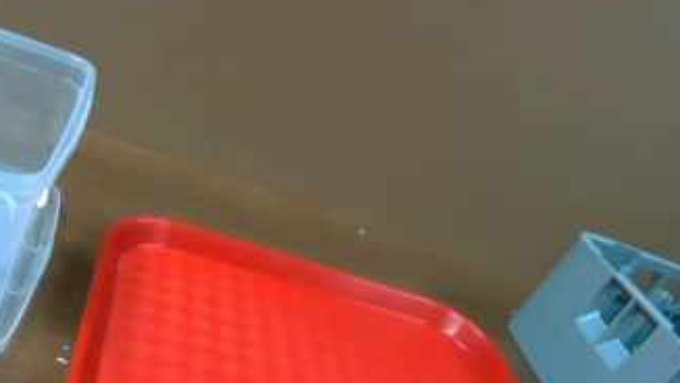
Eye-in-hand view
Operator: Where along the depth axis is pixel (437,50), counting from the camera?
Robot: about 23.7 in
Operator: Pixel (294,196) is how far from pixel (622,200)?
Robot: about 12.8 in
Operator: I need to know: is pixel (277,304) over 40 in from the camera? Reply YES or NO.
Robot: NO
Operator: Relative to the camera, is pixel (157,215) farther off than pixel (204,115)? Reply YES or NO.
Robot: NO
